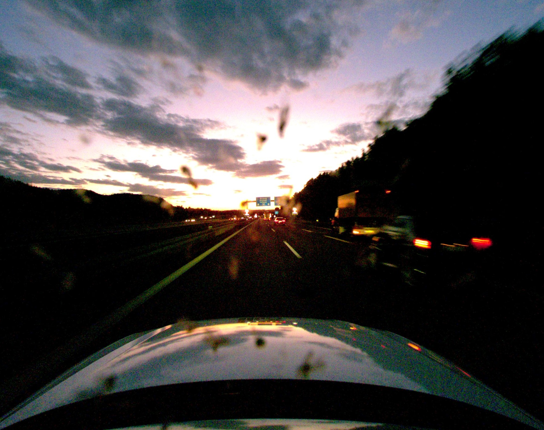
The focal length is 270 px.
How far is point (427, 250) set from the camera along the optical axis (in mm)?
5262

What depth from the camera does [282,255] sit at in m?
10.6

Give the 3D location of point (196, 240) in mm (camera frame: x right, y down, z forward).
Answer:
(-4327, 1424, 15442)

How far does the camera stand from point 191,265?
843 centimetres

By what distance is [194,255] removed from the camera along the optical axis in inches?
427

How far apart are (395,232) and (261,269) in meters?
3.54

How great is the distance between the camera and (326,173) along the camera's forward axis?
253ft

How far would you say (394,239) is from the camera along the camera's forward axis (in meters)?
6.40

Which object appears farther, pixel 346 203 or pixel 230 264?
pixel 346 203

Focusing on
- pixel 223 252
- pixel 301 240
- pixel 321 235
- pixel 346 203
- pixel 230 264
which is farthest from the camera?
pixel 321 235

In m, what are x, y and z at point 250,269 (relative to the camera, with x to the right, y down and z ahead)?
(-0.60, 1.54, 7.74)

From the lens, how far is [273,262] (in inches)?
353

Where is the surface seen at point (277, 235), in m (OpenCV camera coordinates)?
(0.41, 1.61, 21.81)

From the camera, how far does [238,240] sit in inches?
670

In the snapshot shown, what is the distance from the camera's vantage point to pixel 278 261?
9.20 m

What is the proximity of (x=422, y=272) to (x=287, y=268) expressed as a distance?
349cm

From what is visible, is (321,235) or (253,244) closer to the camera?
(253,244)

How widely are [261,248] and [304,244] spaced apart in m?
2.61

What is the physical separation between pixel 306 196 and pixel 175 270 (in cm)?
6917

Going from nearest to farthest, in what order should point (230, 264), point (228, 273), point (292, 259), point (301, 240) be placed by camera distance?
point (228, 273) → point (230, 264) → point (292, 259) → point (301, 240)

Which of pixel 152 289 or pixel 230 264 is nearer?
pixel 152 289

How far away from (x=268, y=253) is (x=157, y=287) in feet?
18.8

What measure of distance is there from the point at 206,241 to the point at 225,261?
27.3ft
